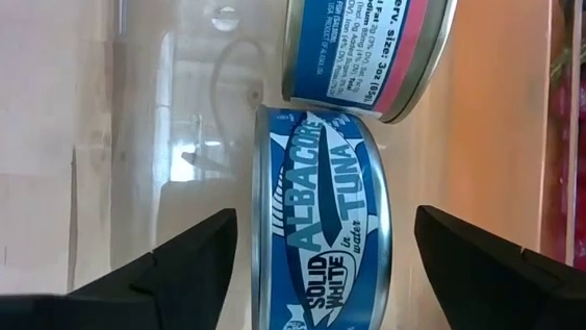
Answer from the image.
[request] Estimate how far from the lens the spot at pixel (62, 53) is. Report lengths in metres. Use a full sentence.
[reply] From the viewpoint of this photo, the spot at pixel (62, 53) is 0.160 metres away.
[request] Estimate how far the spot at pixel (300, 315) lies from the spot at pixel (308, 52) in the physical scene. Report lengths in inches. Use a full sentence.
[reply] The Euclidean distance from the spot at pixel (308, 52) to the spot at pixel (300, 315) measures 2.8 inches.
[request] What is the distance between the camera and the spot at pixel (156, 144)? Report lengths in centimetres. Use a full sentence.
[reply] From the lens, the spot at pixel (156, 144) is about 16.4 centimetres away.
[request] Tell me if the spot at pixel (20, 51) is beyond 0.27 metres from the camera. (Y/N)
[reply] N
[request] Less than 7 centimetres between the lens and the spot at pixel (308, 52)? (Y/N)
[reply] N
